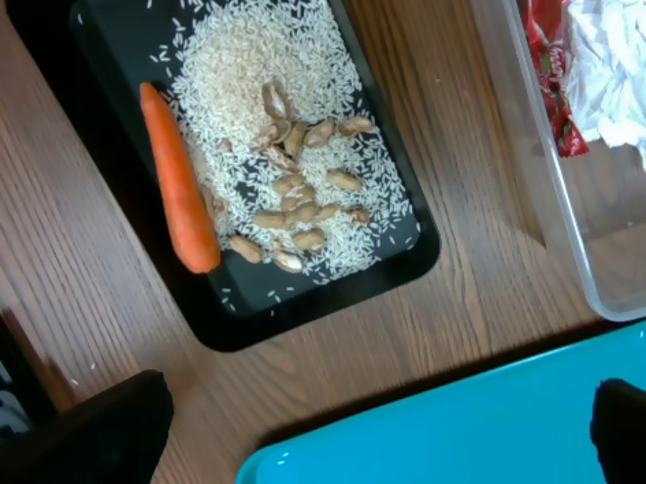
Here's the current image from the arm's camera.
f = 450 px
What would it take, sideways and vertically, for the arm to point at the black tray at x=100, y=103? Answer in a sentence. To line the gripper up with the black tray at x=100, y=103, it should move 0.194m left and 0.023m up.
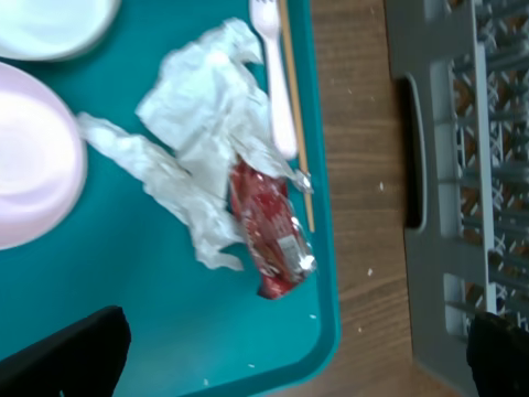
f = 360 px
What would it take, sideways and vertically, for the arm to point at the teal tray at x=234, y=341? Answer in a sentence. To line the gripper up with the teal tray at x=234, y=341, it should move 0.060m left and 0.191m down.
